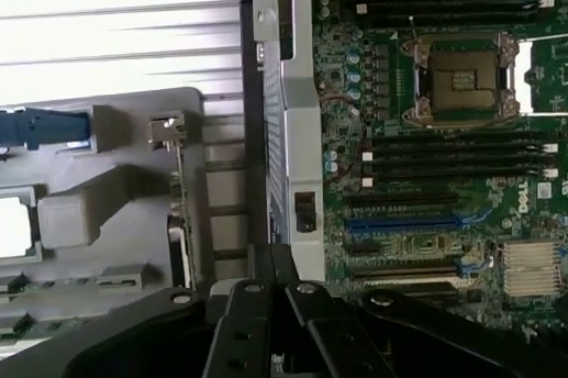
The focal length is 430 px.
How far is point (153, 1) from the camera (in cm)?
36.2
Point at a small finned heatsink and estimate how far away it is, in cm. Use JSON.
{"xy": [531, 267], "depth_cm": 35.9}
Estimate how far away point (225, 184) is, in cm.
37.3
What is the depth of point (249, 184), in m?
0.361
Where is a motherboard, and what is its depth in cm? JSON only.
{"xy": [383, 101], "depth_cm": 35.2}
